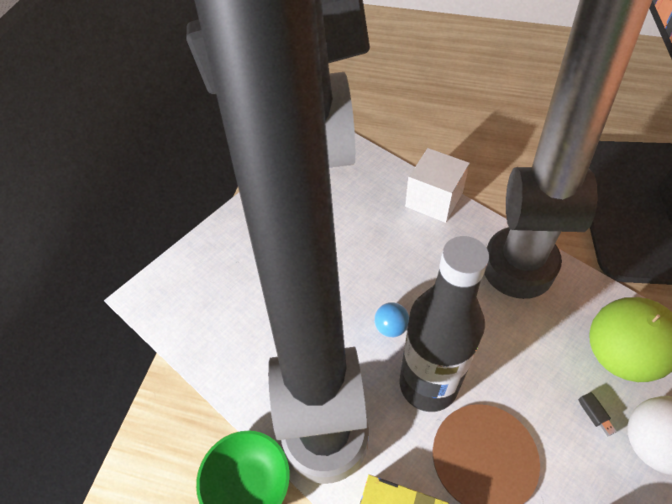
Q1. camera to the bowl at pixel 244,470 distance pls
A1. Approximately 49.5 cm.

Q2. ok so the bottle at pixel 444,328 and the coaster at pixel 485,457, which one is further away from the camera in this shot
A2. The coaster.

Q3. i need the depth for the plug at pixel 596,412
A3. Approximately 50.6 cm.

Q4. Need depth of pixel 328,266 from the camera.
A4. Approximately 29.6 cm.

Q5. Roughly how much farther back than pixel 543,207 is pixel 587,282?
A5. Approximately 11.7 cm.

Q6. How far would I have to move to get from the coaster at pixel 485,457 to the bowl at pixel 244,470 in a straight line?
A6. Approximately 22.5 cm.

